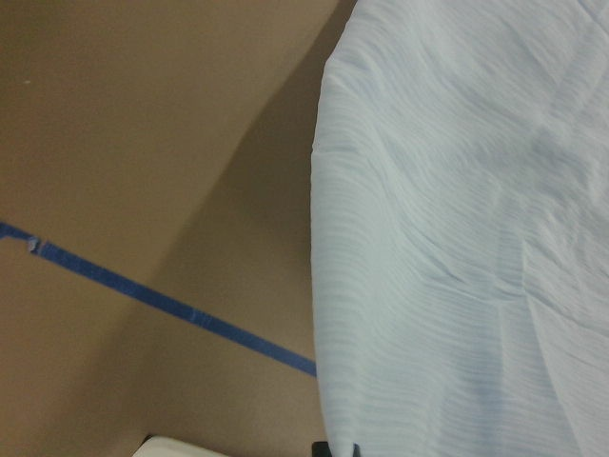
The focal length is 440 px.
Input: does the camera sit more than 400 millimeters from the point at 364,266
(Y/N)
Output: N
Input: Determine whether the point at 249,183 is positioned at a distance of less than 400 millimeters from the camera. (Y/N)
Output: Y
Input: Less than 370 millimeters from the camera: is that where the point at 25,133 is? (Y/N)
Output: Y
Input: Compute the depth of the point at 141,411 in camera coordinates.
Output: 284 millimeters
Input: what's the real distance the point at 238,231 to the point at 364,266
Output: 111 millimeters
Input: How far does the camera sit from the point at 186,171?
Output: 276 millimeters
